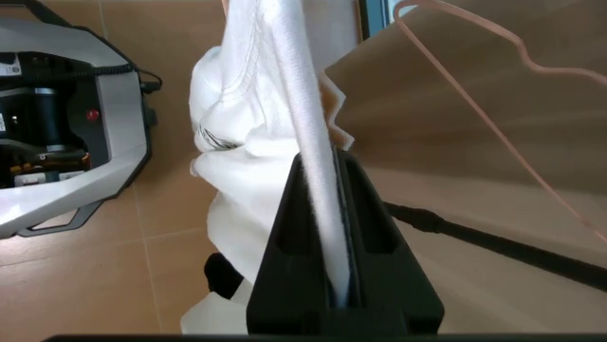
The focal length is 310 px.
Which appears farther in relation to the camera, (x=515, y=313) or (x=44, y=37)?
(x=44, y=37)

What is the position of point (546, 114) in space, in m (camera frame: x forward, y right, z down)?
(0.502, 0.418, -0.092)

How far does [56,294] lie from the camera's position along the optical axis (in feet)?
3.42

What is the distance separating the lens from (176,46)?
3.508ft

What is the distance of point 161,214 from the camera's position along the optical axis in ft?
3.65

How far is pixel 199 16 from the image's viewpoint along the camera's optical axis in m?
1.08

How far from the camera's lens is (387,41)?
82.3cm

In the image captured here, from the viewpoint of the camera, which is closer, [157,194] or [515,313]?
[515,313]

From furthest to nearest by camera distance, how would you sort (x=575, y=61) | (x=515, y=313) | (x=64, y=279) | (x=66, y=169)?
(x=64, y=279), (x=66, y=169), (x=515, y=313), (x=575, y=61)

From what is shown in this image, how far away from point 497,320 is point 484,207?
22.3 centimetres

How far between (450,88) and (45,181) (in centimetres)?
104.9

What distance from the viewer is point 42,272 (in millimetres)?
1024

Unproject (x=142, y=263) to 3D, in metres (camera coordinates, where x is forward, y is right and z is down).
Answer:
(1.112, -0.571, 0.345)

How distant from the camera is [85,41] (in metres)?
0.78

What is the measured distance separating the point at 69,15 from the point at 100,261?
0.83 m

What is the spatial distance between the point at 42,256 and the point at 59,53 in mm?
695

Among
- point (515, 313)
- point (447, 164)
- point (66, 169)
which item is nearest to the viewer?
point (515, 313)

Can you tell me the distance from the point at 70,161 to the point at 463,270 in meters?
1.07

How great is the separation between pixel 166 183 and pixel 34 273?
1.692 ft

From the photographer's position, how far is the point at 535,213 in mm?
479

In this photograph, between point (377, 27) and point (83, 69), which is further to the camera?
point (377, 27)

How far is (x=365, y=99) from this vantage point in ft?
3.43

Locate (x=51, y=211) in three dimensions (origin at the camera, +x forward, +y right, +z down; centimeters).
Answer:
(79.5, -65.0, 11.0)
